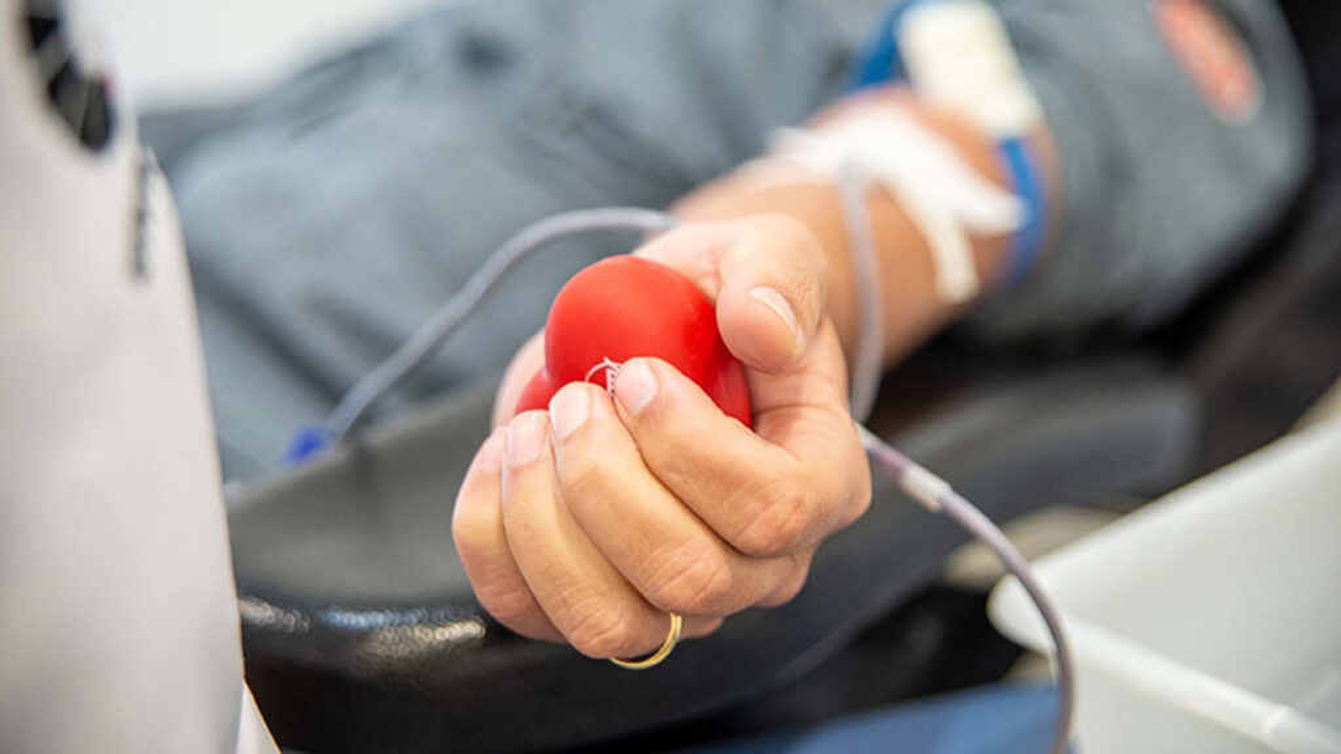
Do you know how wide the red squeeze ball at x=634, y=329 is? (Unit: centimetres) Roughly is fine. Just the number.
5
